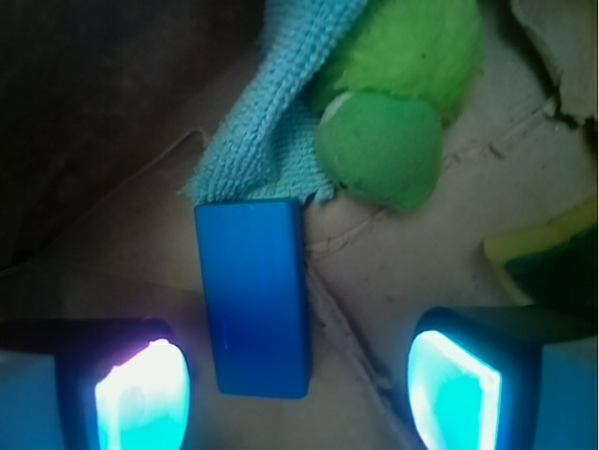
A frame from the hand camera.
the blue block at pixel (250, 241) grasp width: 3.8 cm
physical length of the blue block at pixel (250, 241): 7.6 cm
